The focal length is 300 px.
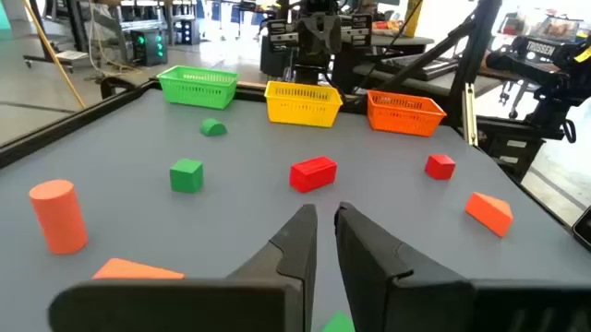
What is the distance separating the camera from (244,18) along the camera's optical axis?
4.883 m

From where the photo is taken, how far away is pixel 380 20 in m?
1.095

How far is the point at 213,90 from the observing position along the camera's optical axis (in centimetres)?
61.6

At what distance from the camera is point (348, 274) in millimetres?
88

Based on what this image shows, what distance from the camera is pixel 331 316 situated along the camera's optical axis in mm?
234

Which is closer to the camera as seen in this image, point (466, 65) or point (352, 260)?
point (352, 260)

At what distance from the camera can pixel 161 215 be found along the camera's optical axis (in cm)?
32.2

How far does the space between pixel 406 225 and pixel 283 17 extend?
17.19 inches

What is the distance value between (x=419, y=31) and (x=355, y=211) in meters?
1.297

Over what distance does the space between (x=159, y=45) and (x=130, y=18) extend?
57.8 centimetres

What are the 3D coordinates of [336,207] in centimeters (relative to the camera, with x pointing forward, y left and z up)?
(37.2, -4.8, -4.7)

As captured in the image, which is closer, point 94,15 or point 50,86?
point 50,86

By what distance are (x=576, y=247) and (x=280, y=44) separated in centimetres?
51.5

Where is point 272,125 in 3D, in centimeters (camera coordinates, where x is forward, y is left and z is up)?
(59.1, 4.9, 8.5)

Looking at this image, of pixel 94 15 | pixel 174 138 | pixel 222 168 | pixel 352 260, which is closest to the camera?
pixel 352 260

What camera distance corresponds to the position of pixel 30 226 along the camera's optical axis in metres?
0.285

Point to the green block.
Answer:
[340, 322]

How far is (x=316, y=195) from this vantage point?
1.282ft
